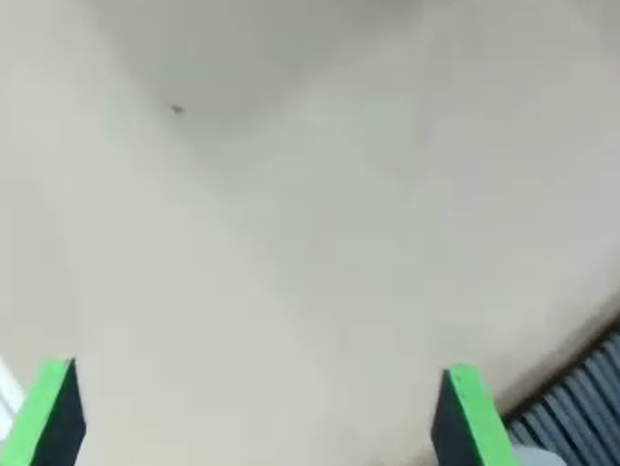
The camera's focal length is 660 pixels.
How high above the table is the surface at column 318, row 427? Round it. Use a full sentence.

The surface at column 318, row 427 is 0 centimeters above the table.

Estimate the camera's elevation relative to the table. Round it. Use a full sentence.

The lens's height over the table is 38 centimeters.

